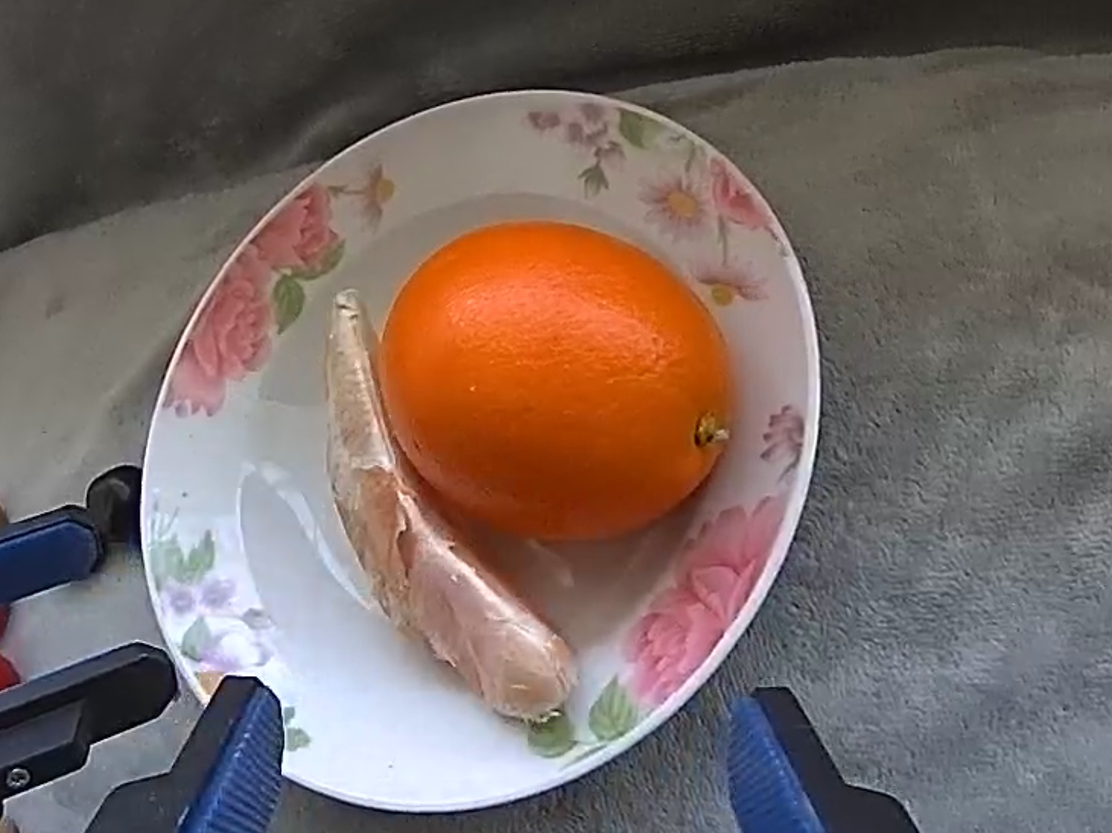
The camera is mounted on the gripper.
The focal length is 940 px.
Q1. Which way should the flowered white plate seen at <250, 563> be pushed to move it toward the middle of the photo, right or left?
A1. right

Q2. For a grab at the centre of this view, which way would the grab be too far relative to the flowered white plate seen at <250, 563>, right or left?
A2. right

